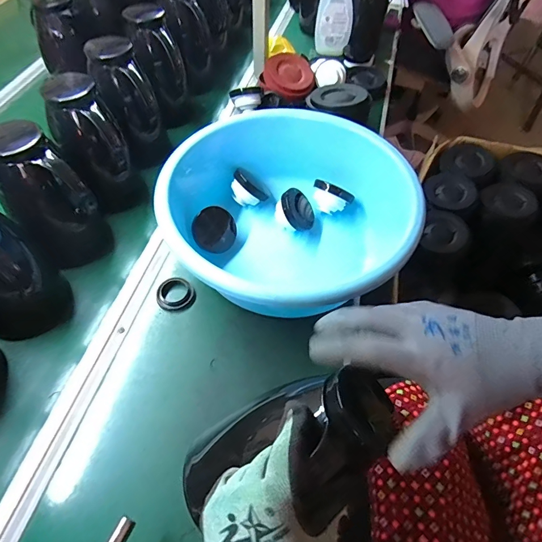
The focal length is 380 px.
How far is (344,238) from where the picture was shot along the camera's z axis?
0.68 meters

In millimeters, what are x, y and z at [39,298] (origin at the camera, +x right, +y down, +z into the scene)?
(-333, 40, 555)

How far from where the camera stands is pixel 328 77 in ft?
2.98

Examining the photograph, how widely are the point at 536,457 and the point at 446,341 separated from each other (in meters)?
0.24

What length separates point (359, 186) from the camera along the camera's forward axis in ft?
2.16

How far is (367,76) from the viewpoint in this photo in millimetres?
988

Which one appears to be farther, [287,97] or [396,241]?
[287,97]

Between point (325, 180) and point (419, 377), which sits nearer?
point (419, 377)

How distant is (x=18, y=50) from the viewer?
3.231ft

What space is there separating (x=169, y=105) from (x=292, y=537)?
851 mm

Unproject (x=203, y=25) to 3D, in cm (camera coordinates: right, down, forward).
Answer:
(-14.8, -53.4, 83.8)

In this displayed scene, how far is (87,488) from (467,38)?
1793mm

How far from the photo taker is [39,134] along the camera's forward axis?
518 millimetres

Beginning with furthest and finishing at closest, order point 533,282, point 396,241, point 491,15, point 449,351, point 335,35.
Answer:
point 491,15 > point 335,35 > point 533,282 > point 396,241 > point 449,351

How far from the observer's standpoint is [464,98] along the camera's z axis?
1.52 m

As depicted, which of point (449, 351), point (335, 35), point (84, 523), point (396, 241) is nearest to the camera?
point (449, 351)

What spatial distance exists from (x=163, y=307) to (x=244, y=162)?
0.29 metres

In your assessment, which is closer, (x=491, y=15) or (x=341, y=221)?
(x=341, y=221)

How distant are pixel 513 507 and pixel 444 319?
0.27 meters

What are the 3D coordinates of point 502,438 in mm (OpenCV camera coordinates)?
(268, 194, 445)

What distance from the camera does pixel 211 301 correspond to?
60.9 centimetres

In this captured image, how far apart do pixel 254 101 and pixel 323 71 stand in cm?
20.2

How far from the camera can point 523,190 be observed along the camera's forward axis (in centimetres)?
84.9
